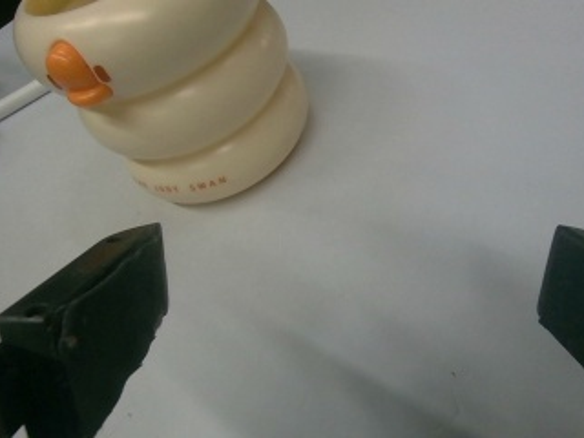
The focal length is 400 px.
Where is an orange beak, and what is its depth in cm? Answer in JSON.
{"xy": [72, 75], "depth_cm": 13.1}
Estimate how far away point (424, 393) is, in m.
0.126
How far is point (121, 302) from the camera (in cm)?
7.2
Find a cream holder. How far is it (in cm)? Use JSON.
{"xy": [179, 79], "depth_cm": 14.6}
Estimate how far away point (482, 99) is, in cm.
19.1
